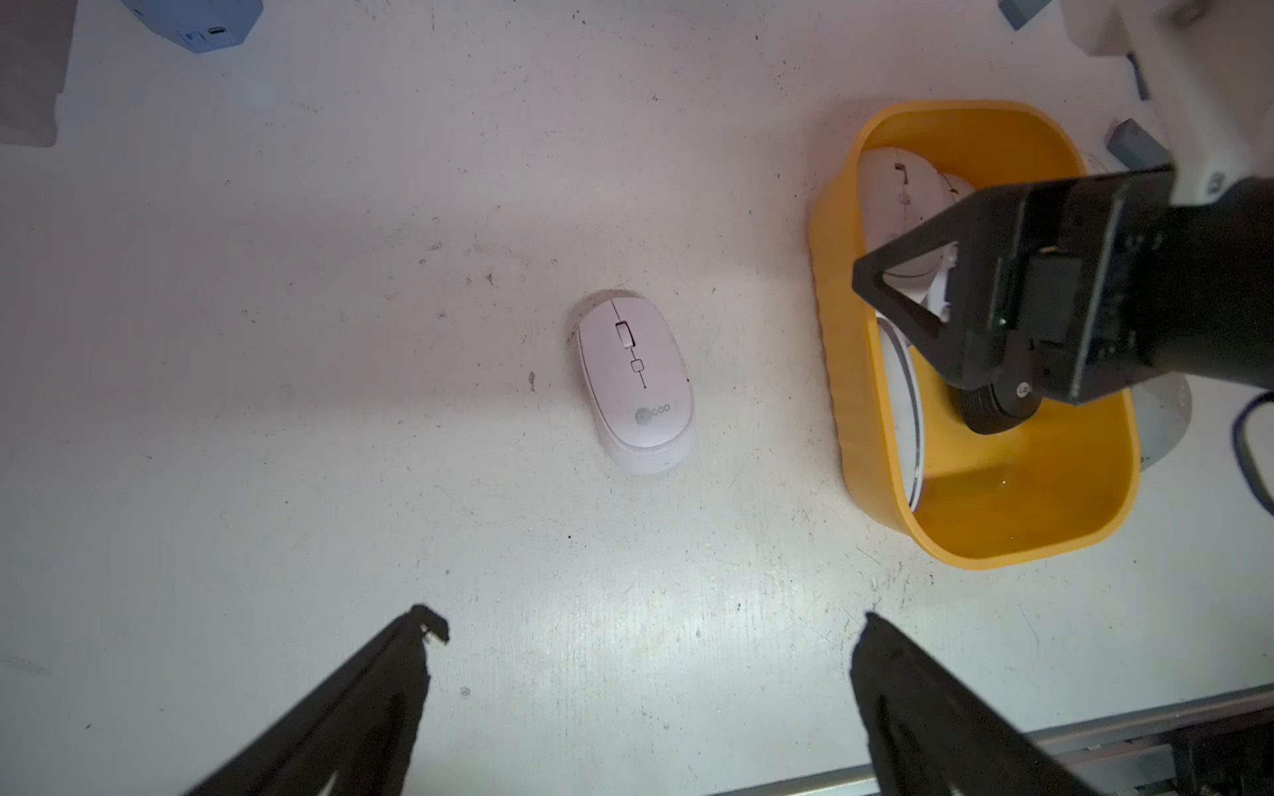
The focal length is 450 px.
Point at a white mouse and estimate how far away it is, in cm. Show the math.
Location: (630, 355)
Edge pixels: (615, 298), (661, 471)
Size in the image = sqrt((661 - 615)^2 + (471 - 298)^2) = 179 px
Real size: about 9.9 cm
Depth = focal length * real size / size in the image = 450 * 9.9 / 179 = 24.9 cm
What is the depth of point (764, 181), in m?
0.305
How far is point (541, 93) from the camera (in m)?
0.284
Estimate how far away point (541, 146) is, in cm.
28.1
